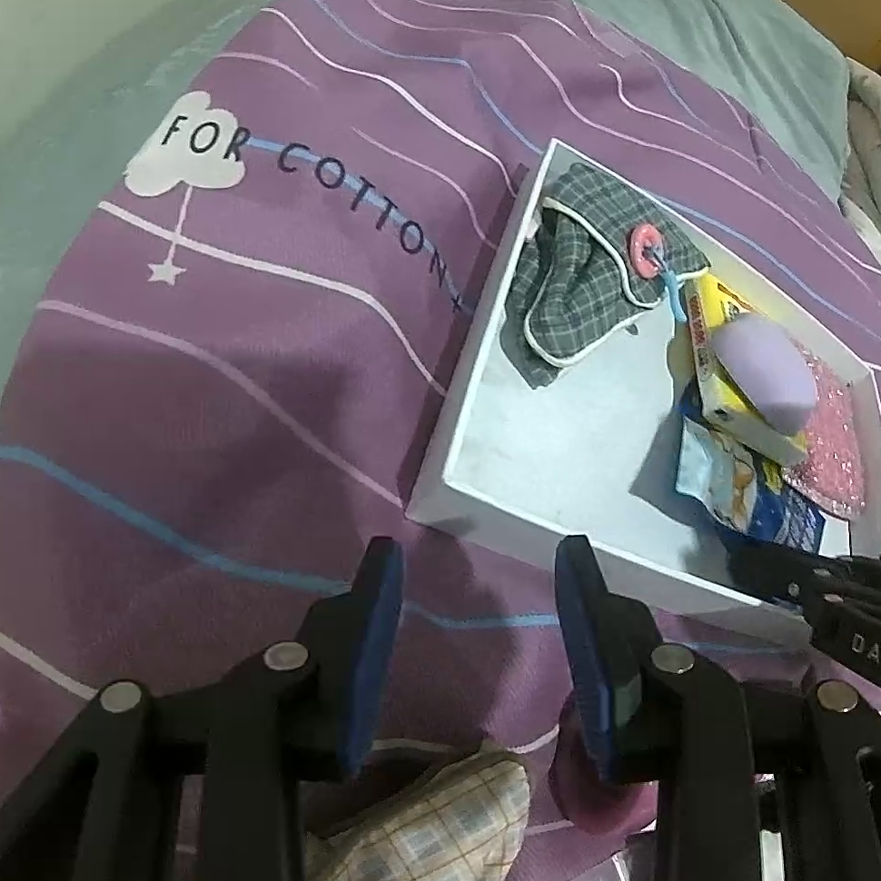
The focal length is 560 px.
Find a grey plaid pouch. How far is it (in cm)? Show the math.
Location: (571, 269)
Edges: (538, 216), (623, 326)
Apparent span = √((623 − 538)² + (326 − 216)²) = 139 px
Actual span ≈ 5.8 cm
Distance from the camera = focal length × actual span ÷ apparent span = 560 × 5.8 ÷ 139 = 23.4 cm
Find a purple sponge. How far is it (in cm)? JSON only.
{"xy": [767, 369], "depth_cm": 24.3}
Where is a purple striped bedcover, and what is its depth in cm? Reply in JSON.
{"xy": [210, 405], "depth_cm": 13.1}
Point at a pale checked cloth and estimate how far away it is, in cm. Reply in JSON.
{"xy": [428, 841], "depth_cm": 10.3}
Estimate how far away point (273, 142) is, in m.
0.17
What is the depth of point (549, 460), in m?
0.21
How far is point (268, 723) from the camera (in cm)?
6.4
